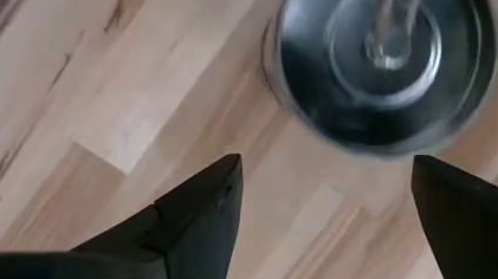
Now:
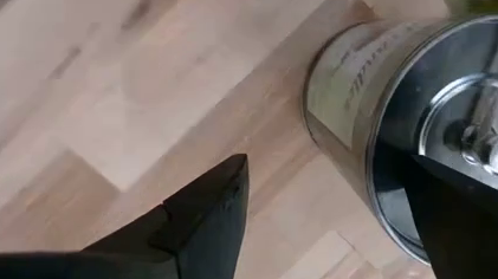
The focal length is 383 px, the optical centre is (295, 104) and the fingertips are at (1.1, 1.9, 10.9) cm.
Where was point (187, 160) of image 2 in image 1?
[178, 137]
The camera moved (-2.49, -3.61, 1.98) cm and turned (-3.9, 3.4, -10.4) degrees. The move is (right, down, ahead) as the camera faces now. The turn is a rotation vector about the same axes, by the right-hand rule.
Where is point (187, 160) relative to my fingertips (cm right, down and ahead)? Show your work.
In image 1: (178, 137)
Lens distortion: small
Without the rotation = (178, 137) rotated by (3.9, -3.4, 10.4) degrees = (151, 87)
Parallax in y = 87 - 160 = -73 px
Pixels from centre = 87 - 104 = -17 px
Depth = (focal length * move down - pixels from centre * move ahead) / parallax = (383 * (-3.61) - (-17) * 1.98) / (-73) = (-1382.63 - (-33.66)) / (-73) = -1348.97 / (-73) = 18.5 cm
Right of the camera = (x - centre x) * depth / focal length = (187 - 295) * 18.5 / 383 = -5.2 cm
Down from the camera = (y - centre y) * depth / focal length = (160 - 104) * 18.5 / 383 = 2.7 cm
Offset = (right, down, depth) - fingertips = (-5.2, 2.7, 18.5) - (1.1, 1.9, 10.9) = (-6.3, 0.8, 7.6) cm
Between the fingers? no
